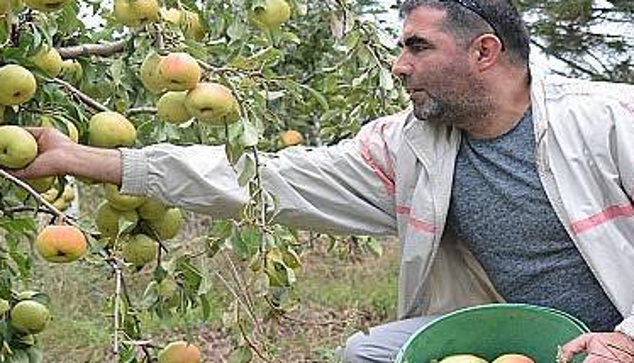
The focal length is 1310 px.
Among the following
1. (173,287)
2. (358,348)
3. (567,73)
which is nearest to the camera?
(173,287)

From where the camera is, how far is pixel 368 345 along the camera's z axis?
265cm

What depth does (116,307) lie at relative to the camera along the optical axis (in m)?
2.13

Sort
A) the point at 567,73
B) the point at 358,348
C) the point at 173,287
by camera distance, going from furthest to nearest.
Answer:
1. the point at 567,73
2. the point at 358,348
3. the point at 173,287

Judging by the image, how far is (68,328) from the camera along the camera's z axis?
5002 mm

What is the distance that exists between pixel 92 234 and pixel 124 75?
0.35 meters

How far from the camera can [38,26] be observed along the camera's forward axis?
204cm

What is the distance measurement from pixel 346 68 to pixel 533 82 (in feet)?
2.27

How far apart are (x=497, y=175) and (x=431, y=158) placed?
0.44ft

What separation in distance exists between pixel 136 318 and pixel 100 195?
447 centimetres

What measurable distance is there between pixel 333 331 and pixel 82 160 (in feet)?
10.2

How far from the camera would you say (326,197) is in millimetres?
2622

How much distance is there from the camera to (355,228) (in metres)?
2.68

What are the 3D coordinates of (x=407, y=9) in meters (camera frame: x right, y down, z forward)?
(0.18, -0.34, 2.61)

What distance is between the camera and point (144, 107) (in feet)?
8.29

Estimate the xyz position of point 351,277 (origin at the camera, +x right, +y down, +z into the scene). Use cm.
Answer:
(16, 44, 603)

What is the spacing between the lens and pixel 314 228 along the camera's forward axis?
2631 mm

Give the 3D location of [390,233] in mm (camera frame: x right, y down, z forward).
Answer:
(157, 110, 2785)

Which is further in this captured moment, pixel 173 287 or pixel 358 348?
pixel 358 348

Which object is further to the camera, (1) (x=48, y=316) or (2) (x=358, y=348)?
(2) (x=358, y=348)

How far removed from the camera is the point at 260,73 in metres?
2.16

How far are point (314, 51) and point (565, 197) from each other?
3217 mm

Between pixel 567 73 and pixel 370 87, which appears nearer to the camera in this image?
pixel 370 87
